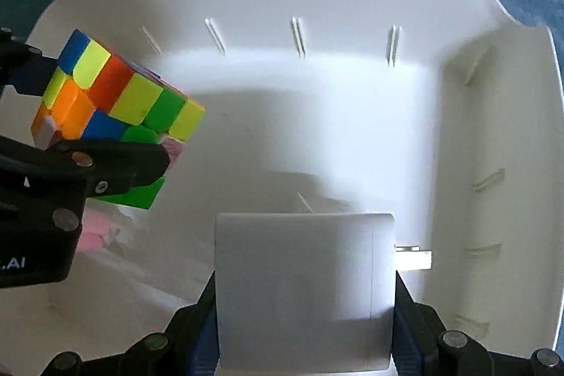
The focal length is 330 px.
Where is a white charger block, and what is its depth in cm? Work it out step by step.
Pixel: (304, 289)
Opposite edges: (215, 293), (394, 293)
Apparent size = 394 - 215 = 179 px
Actual size: about 5.3 cm
Depth = focal length * actual size / apparent size = 330 * 5.3 / 179 = 9.8 cm
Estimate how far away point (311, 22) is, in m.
0.177
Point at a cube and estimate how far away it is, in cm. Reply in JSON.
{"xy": [121, 106], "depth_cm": 9.9}
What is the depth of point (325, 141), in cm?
19.4
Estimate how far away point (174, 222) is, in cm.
19.7
